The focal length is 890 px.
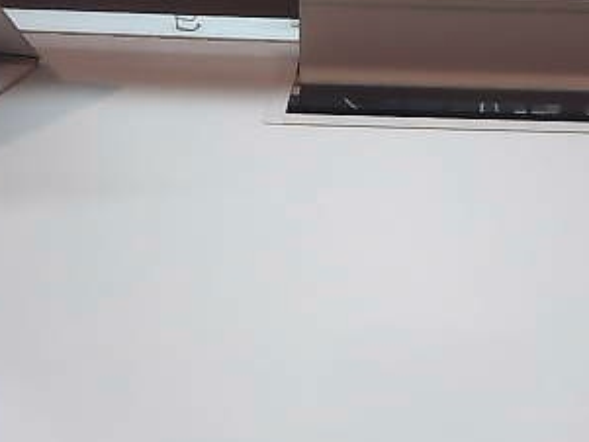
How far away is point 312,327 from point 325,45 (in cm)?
30.5

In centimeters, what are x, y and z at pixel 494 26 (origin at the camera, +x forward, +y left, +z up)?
(61.6, -14.0, 13.7)

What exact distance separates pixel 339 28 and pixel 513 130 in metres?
0.157

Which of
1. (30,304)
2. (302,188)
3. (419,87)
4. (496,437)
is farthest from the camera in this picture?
(419,87)

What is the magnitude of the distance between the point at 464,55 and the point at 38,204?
1.018 feet

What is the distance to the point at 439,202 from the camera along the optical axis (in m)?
0.467

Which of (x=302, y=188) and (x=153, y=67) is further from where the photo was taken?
(x=153, y=67)

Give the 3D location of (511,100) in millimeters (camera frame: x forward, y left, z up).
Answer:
(581, -144, 80)

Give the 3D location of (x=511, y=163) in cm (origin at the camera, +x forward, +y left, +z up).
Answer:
(50.4, -12.5, 3.3)

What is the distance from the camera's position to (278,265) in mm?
420

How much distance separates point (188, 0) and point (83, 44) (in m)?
0.084

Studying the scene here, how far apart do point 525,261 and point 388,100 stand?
0.201 metres

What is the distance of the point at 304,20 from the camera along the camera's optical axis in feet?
2.065

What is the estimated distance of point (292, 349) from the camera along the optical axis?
1.202ft

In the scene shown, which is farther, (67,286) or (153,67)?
(153,67)

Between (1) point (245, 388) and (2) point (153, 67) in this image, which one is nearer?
(1) point (245, 388)

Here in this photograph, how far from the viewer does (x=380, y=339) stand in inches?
14.54

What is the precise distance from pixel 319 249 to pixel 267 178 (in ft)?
0.258

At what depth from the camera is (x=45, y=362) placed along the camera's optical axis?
1.197 ft

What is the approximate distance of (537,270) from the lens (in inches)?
16.05

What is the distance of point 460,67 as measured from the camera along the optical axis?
2.050 ft

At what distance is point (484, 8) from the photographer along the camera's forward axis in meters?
0.614

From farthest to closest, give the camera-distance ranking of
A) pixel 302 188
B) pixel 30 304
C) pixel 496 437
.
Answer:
pixel 302 188
pixel 30 304
pixel 496 437
